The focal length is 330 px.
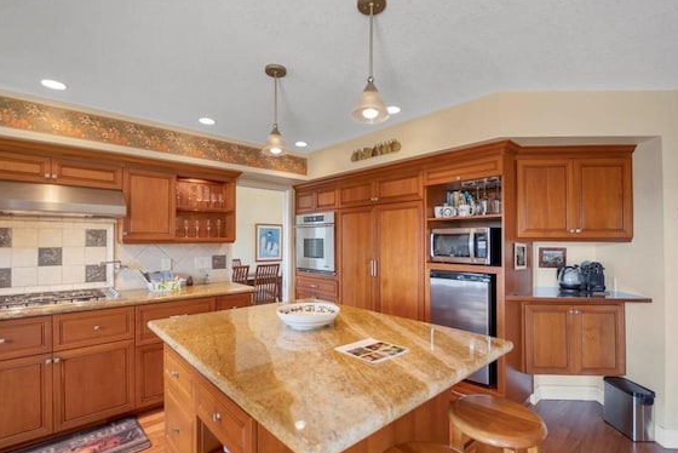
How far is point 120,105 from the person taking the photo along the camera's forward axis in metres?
2.78

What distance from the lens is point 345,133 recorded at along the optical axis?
355 centimetres

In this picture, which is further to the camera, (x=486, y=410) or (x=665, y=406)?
(x=665, y=406)

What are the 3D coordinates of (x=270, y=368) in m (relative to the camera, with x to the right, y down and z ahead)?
(-0.25, 0.52, 1.18)

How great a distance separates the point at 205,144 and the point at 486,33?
2765 millimetres

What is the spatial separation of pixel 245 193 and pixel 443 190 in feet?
17.0

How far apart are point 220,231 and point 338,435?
3.16 meters

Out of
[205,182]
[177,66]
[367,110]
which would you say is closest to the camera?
[367,110]

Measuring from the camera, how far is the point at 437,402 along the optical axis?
4.74 feet

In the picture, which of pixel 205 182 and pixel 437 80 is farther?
pixel 205 182

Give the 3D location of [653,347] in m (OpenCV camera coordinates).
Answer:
(2.41, 0.93, 2.46)

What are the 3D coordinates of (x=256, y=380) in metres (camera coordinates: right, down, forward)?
(-0.27, 0.51, 1.08)

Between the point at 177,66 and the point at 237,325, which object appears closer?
the point at 237,325

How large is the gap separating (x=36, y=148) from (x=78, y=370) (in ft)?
5.58

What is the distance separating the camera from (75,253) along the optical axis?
292cm

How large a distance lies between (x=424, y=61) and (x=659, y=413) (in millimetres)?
3045

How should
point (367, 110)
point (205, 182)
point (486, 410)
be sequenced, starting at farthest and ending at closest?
point (205, 182) > point (367, 110) > point (486, 410)

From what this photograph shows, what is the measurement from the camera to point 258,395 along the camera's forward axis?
977mm

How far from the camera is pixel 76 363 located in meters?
2.42

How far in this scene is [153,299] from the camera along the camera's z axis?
2.72m

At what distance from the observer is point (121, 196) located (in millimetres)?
2873

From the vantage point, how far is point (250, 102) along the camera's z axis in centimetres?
273

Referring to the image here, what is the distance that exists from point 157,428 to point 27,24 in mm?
2723
